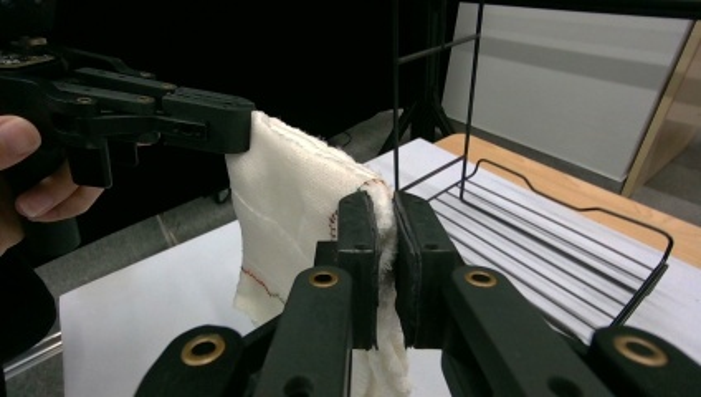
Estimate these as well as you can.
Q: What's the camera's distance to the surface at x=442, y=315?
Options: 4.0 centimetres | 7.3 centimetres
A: 7.3 centimetres
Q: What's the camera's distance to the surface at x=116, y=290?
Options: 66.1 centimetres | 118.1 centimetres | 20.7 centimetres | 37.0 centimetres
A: 37.0 centimetres
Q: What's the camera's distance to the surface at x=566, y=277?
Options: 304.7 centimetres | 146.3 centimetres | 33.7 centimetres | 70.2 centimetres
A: 33.7 centimetres
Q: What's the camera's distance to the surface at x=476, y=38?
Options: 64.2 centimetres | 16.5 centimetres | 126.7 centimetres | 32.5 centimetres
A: 32.5 centimetres
